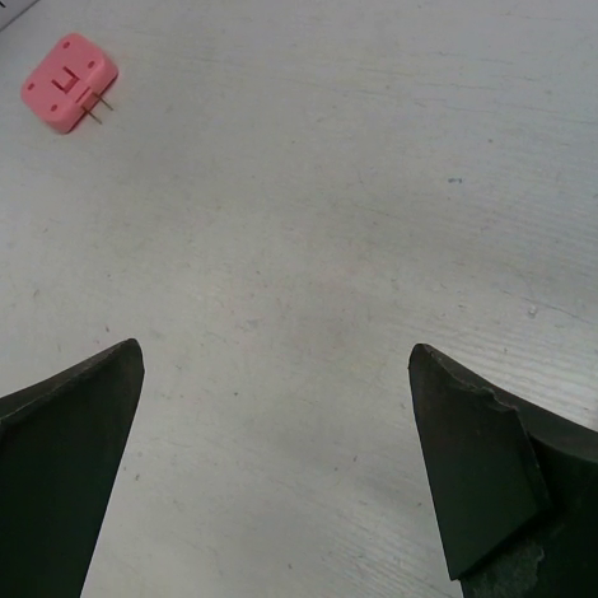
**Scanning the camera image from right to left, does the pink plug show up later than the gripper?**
yes

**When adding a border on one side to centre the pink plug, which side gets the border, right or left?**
left

